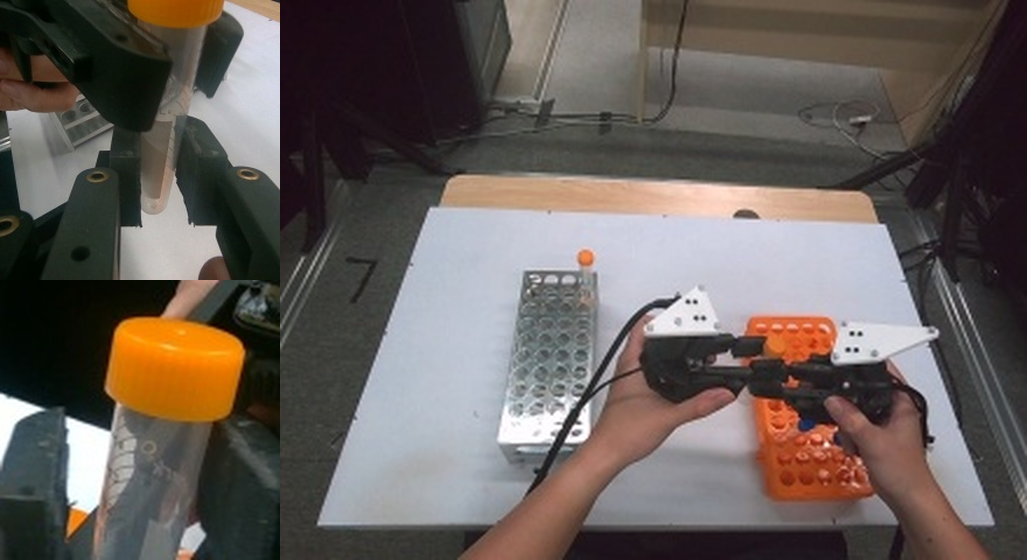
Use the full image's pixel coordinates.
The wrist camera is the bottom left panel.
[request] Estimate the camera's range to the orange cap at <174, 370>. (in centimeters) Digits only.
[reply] 8.2
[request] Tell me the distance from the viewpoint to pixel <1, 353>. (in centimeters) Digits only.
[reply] 111.9
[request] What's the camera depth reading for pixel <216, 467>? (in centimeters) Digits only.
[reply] 8.8
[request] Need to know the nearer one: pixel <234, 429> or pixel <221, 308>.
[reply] pixel <234, 429>
